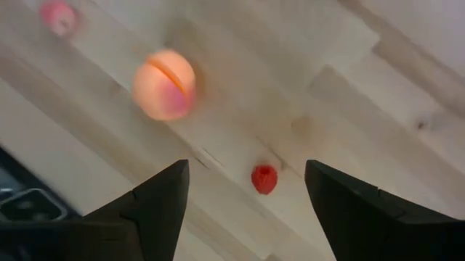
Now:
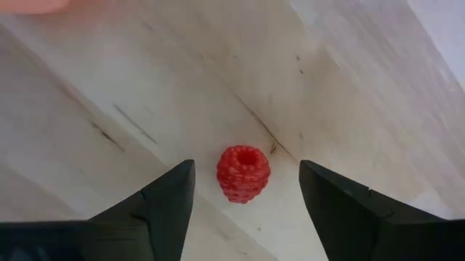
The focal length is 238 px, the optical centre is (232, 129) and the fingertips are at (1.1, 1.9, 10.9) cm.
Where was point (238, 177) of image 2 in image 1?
[261, 181]
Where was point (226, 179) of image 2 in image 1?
[255, 181]
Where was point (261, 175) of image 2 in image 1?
[271, 178]
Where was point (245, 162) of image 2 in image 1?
[263, 173]
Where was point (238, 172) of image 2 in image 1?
[260, 178]
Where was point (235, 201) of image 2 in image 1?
[261, 193]
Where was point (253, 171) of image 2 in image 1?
[267, 176]
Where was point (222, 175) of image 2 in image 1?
[253, 179]
